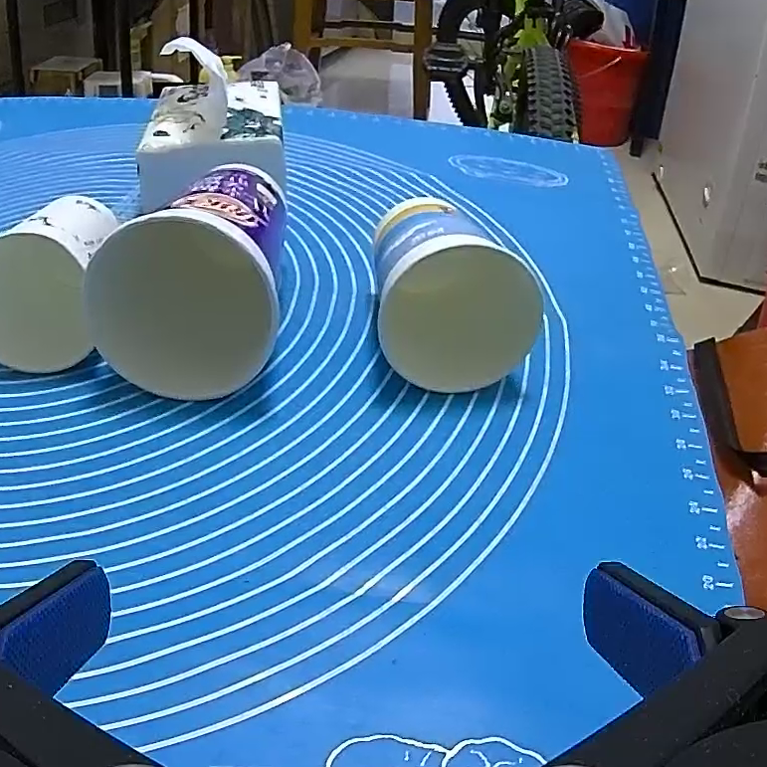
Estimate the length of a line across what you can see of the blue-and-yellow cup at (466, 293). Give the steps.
Real size ≈ 6.8 cm
Edges: (375, 297), (541, 290)
Size in the image = √((541 - 375)² + (297 - 290)²) = 166 px
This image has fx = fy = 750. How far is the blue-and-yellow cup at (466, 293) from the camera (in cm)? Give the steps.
Distance = focal length × real size / size in the image = 750 × 6.8 / 166 = 30.7 cm
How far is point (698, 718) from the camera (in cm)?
6.5
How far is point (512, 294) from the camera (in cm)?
29.5
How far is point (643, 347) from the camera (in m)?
0.355
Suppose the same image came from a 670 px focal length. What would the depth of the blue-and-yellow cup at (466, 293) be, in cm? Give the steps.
Distance = focal length × real size / size in the image = 670 × 6.8 / 166 = 27.4 cm
